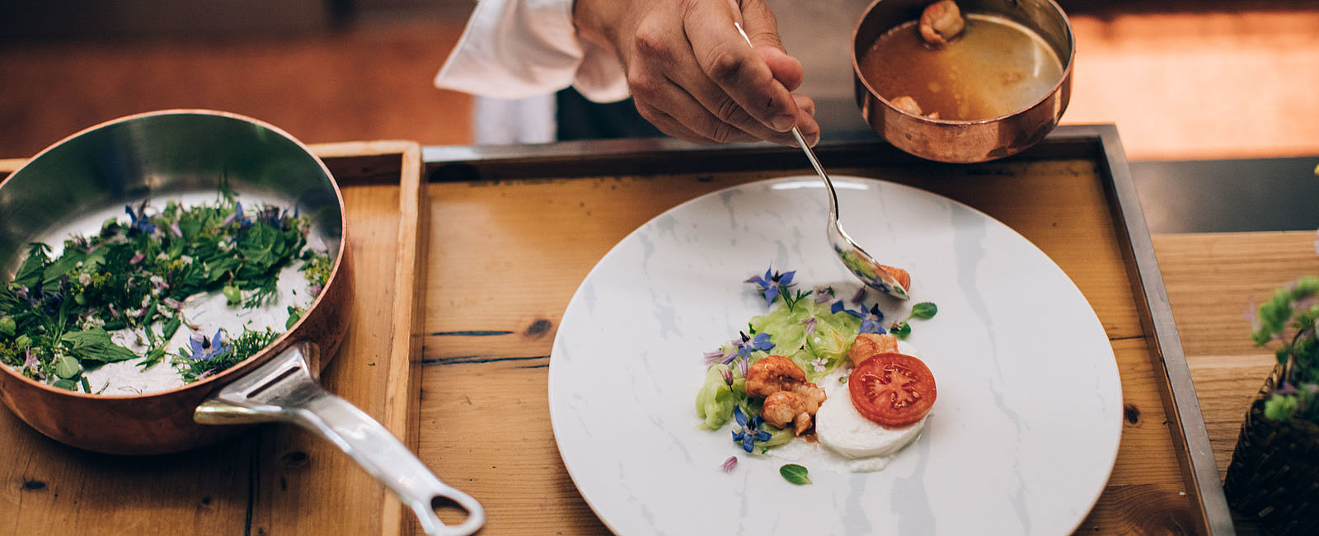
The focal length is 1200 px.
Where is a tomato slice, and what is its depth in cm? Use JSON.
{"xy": [892, 390], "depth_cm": 54.8}
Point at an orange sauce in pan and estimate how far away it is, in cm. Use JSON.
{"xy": [963, 69], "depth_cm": 65.2}
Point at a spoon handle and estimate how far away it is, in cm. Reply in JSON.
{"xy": [821, 173], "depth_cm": 61.2}
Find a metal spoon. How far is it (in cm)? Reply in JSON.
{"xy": [839, 237], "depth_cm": 61.2}
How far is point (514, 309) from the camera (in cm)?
63.3
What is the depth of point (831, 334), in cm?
58.6
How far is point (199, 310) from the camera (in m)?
0.608
